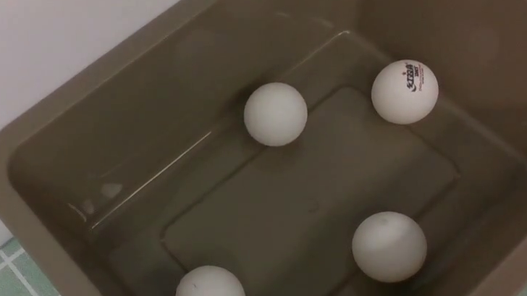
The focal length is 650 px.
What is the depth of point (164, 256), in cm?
40.2
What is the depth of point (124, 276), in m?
0.40
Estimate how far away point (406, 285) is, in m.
0.38
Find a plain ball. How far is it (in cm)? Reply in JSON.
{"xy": [389, 239], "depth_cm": 36.0}
